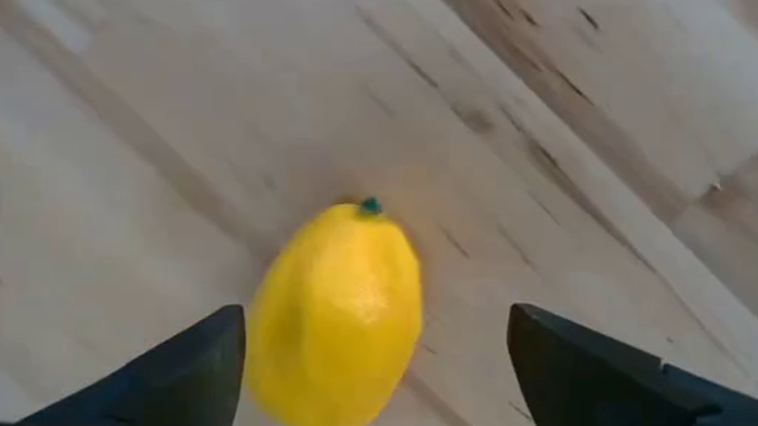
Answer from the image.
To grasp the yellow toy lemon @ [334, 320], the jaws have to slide left.
